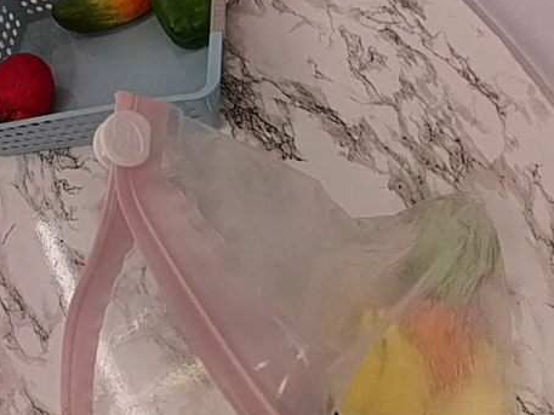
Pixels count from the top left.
pixel x=109, y=53 z distance from camera (millimeters):
426
closer to camera (pixel x=501, y=340 vs pixel x=27, y=173):
pixel x=501, y=340
pixel x=451, y=78 depth (millimeters):
399
Euclidean pixel x=27, y=173–pixel x=451, y=78 (millimeters):
467
